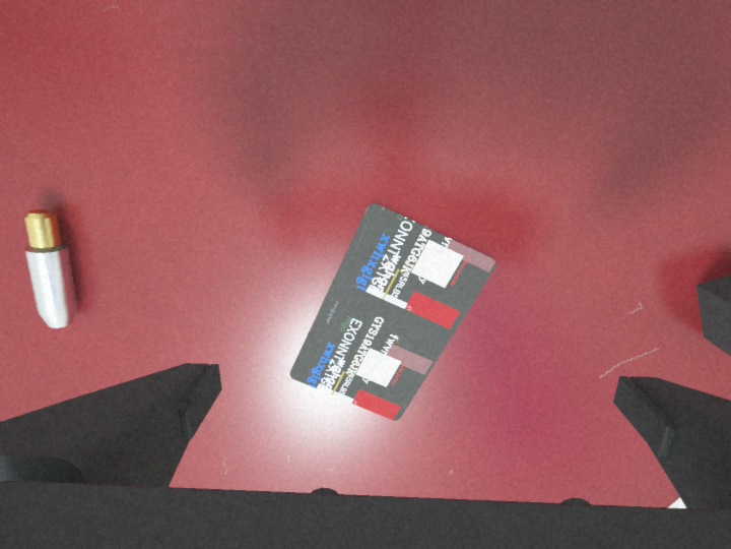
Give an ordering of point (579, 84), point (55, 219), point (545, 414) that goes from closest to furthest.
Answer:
point (579, 84)
point (55, 219)
point (545, 414)

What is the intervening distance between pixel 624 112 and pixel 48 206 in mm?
211

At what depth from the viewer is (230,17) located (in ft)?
0.429

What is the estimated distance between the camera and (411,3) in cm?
12.7

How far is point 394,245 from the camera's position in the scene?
0.507ft

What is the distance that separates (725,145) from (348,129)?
127 millimetres

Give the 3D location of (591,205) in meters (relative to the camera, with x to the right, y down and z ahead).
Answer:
(0.081, -0.025, 0.146)

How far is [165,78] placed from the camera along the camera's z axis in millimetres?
138

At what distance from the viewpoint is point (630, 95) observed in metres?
0.133

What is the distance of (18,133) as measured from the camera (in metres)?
0.148

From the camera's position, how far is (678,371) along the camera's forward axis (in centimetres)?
16.9

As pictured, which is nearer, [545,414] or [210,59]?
[210,59]

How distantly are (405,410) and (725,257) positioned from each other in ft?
0.448

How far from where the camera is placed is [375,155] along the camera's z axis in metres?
0.144

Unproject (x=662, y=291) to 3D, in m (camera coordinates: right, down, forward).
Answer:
(0.114, 0.006, 0.156)

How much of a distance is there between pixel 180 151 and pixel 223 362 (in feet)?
0.292

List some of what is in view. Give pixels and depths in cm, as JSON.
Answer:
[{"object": "card", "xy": [390, 312], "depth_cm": 16.5}, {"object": "plug", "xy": [50, 268], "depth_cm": 15.4}]

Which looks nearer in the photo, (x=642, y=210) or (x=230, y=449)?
(x=642, y=210)
